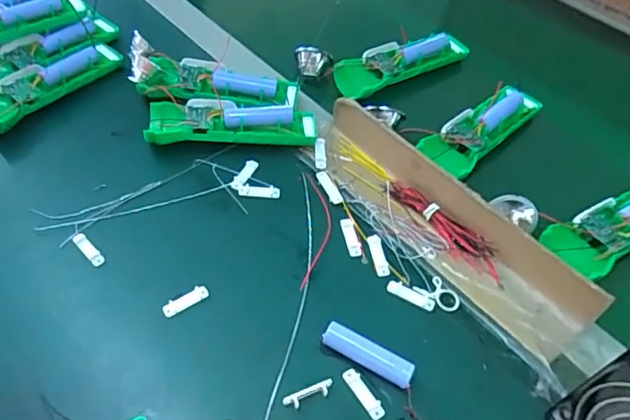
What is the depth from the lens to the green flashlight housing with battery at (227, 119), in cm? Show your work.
Edges: (148, 122), (314, 123)
Real size across the line of sight ≈ 16.2 cm
Apparent size = √((314 - 148)² + (123 - 122)²) = 166 px
Focal length ≈ 550 px
Distance = focal length × real size / apparent size = 550 × 16.2 / 166 = 53.7 cm
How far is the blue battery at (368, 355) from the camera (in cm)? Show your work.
Edges: (324, 330), (412, 379)
Real size across the line of sight ≈ 7.2 cm
Apparent size = √((412 - 324)² + (379 - 330)²) = 101 px
Distance = focal length × real size / apparent size = 550 × 7.2 / 101 = 39.2 cm
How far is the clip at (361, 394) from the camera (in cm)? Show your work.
Edges: (347, 370), (381, 418)
Real size across the line of sight ≈ 4.2 cm
Apparent size = √((381 - 347)² + (418 - 370)²) = 59 px
Distance = focal length × real size / apparent size = 550 × 4.2 / 59 = 39.2 cm
